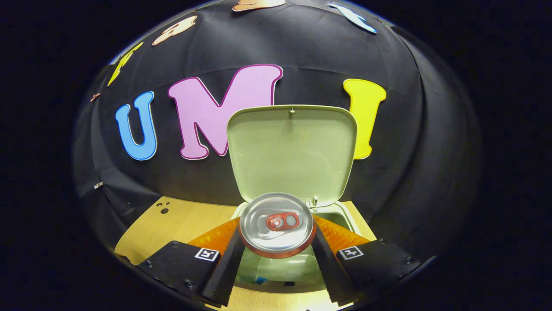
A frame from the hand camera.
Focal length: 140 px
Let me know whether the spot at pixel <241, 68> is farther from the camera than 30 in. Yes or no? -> No.
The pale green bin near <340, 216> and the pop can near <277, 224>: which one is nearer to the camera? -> The pop can.
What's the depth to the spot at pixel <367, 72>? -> 10.5 in.
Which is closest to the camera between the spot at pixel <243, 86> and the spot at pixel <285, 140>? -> The spot at pixel <285, 140>.
